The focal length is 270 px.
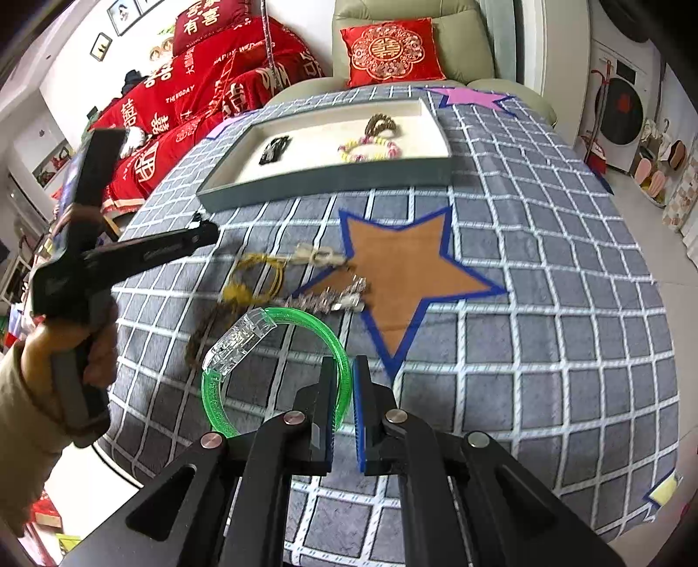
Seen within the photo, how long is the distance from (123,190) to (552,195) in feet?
6.575

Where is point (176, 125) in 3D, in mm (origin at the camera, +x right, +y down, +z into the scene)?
(-1173, -1228, 1343)

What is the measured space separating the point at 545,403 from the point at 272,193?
1.004ft

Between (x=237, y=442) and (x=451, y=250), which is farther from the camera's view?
(x=451, y=250)

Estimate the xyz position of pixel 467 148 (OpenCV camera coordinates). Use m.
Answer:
(0.158, -0.188, 0.272)

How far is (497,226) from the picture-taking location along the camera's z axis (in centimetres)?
20.0

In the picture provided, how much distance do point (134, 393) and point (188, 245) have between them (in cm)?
15.9

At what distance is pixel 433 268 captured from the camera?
191mm

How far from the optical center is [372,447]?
0.233ft

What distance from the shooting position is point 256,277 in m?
0.221

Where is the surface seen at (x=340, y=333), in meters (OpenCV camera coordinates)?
(-0.001, 0.024, 0.180)

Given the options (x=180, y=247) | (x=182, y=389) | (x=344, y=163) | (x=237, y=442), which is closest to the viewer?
(x=237, y=442)

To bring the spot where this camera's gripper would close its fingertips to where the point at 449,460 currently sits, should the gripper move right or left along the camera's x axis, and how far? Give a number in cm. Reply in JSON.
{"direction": "right", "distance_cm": 3.1}

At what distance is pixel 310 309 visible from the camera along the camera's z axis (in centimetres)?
18.8

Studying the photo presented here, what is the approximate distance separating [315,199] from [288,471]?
25.1 centimetres

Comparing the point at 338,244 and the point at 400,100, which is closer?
the point at 338,244

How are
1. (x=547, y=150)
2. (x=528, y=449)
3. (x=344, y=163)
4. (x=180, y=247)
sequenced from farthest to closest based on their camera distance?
(x=547, y=150) > (x=344, y=163) > (x=180, y=247) > (x=528, y=449)

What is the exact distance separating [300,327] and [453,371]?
10.8cm

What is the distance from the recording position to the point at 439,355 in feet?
0.517

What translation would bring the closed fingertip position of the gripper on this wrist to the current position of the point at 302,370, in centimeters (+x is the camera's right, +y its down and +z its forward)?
(-2.7, 1.1, 4.2)

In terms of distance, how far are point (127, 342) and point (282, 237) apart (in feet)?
0.684

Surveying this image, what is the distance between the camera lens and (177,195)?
36.4 cm

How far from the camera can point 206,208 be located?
11.38 inches

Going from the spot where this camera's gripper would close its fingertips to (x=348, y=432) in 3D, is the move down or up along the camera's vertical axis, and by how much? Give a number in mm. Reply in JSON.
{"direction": "down", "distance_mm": 43}

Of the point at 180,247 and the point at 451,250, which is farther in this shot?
the point at 451,250

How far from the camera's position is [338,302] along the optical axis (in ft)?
0.615

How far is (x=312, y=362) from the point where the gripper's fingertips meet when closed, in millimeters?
49
